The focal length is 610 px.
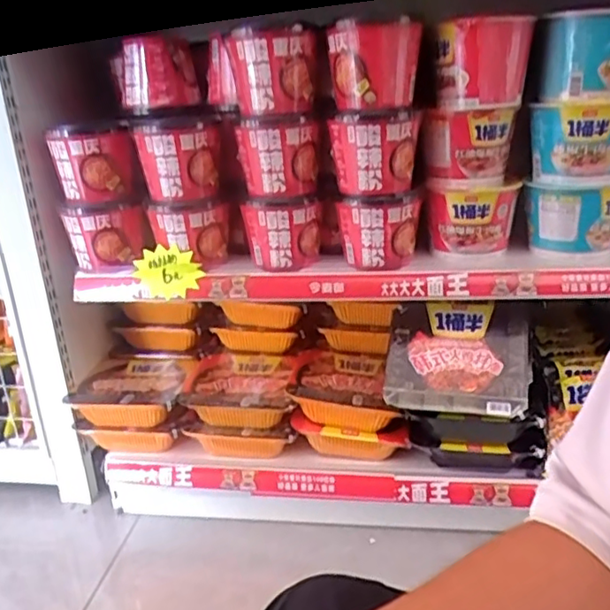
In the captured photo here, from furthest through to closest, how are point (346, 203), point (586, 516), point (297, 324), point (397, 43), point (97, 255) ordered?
point (297, 324) > point (97, 255) > point (346, 203) > point (397, 43) > point (586, 516)

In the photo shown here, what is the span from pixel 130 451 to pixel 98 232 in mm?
383

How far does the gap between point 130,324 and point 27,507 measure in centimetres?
38.2

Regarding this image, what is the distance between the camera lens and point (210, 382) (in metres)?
1.015

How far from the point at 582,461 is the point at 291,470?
2.102 feet

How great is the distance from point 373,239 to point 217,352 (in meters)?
0.425

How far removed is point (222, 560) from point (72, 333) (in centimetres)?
46.3

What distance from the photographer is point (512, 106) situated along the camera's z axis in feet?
2.611

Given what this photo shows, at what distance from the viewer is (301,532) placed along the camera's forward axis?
1.009 m

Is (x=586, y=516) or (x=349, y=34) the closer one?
(x=586, y=516)

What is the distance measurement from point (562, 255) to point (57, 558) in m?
0.927

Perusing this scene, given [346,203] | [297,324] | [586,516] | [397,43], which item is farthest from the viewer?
[297,324]

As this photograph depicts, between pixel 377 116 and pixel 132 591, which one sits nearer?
pixel 377 116

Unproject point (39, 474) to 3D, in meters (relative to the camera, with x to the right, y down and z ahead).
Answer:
(-0.483, 0.308, 1.104)

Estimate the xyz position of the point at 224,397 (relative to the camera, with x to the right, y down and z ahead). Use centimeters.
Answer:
(-12.9, 14.9, 97.6)

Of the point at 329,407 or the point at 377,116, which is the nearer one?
the point at 377,116

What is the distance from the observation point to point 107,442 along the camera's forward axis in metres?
1.022

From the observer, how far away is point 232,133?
863mm

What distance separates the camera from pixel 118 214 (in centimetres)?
87.1

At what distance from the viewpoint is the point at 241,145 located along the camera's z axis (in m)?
0.815

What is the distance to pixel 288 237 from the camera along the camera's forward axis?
0.861 m

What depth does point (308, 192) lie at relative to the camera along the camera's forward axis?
855mm

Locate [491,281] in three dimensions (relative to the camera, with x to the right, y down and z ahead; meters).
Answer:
(0.258, -0.032, 0.837)
